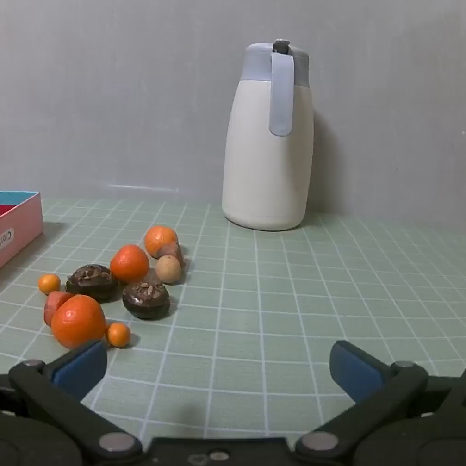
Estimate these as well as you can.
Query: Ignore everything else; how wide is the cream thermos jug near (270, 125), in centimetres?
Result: 11.9
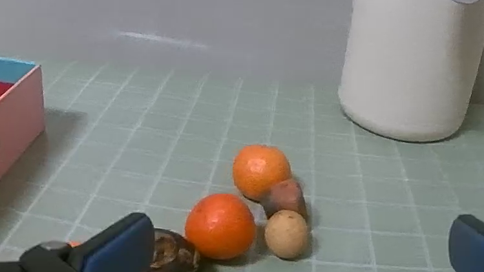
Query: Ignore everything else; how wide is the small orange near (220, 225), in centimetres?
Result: 3.7
